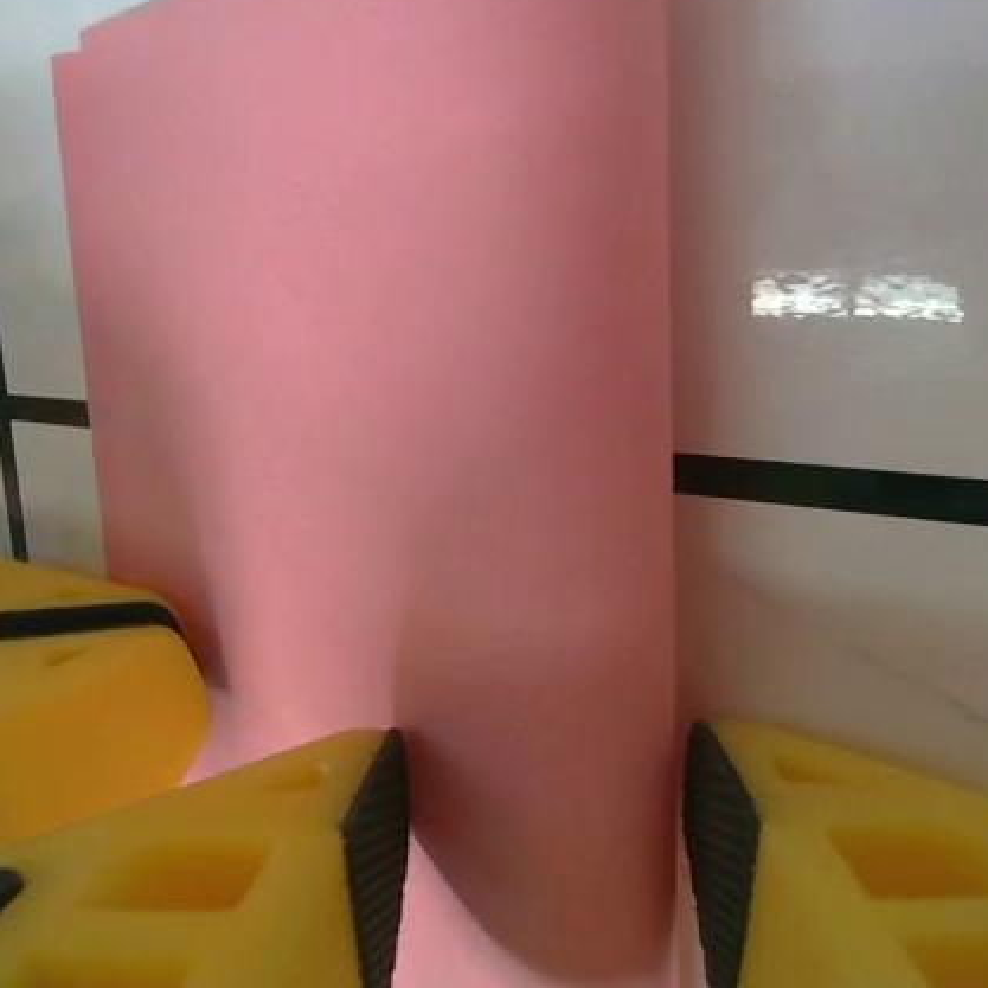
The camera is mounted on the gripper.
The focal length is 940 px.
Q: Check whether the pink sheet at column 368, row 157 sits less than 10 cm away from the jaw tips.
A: Yes
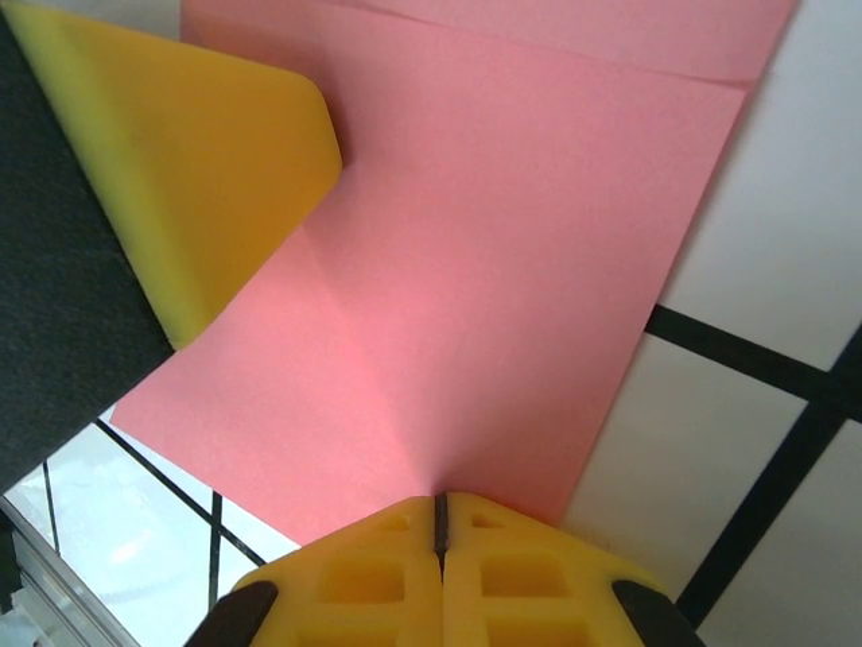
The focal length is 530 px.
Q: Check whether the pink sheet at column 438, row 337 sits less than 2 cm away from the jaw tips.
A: No
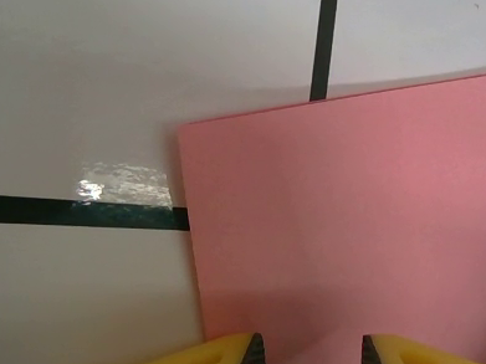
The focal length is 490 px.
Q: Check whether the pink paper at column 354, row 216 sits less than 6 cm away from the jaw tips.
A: Yes
